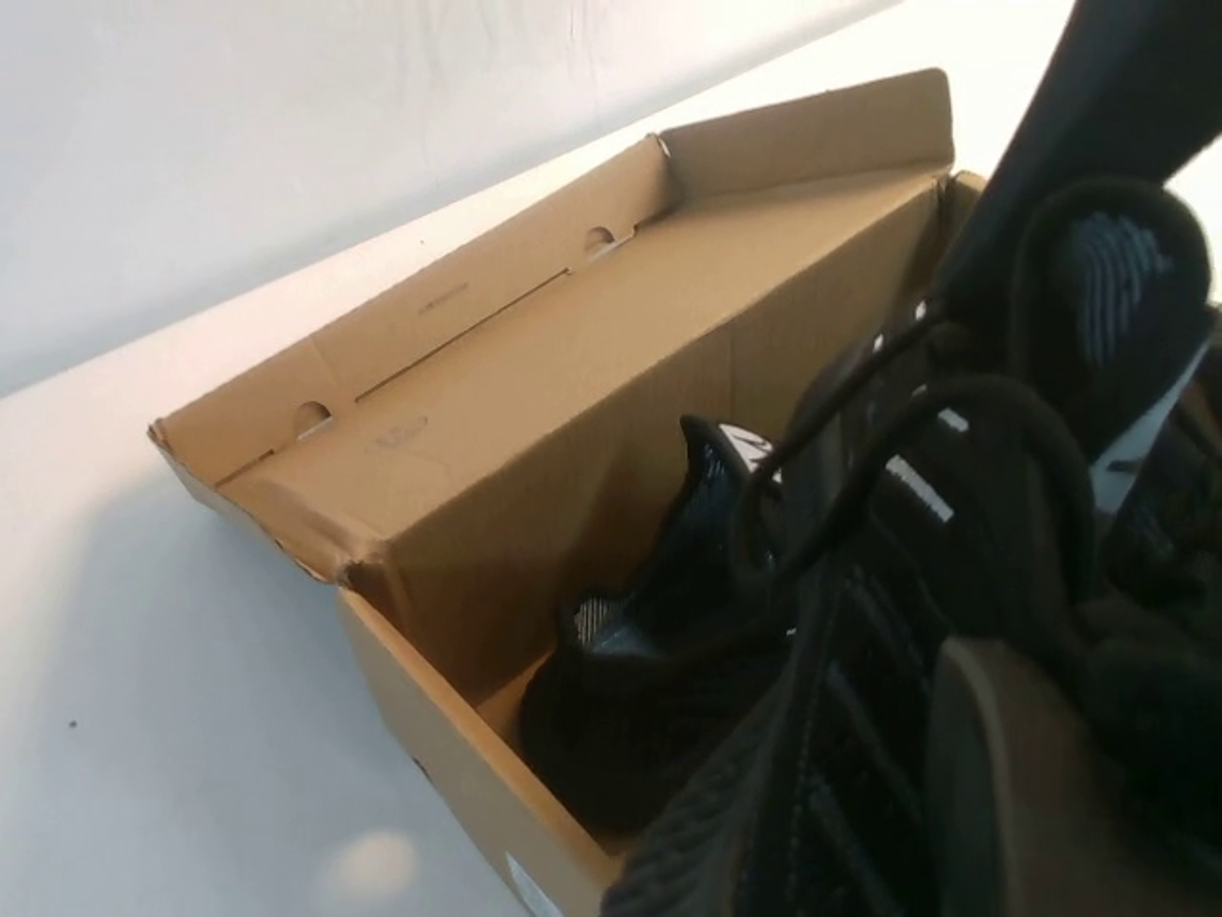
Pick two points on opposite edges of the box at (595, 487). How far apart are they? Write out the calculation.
Physical size ≈ 32.3 cm
Edges: (367, 673), (976, 180)
Apparent size = √((976 − 367)² + (673 − 180)²) = 784 px
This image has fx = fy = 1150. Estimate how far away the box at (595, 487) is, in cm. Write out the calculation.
Depth = focal length × physical size ÷ apparent size = 1150 × 32.3 ÷ 784 = 47.4 cm
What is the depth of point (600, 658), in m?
0.386
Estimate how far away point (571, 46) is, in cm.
71.7
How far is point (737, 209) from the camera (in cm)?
60.7
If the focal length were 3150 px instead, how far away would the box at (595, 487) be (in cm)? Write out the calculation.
Depth = focal length × physical size ÷ apparent size = 3150 × 32.3 ÷ 784 = 129.8 cm
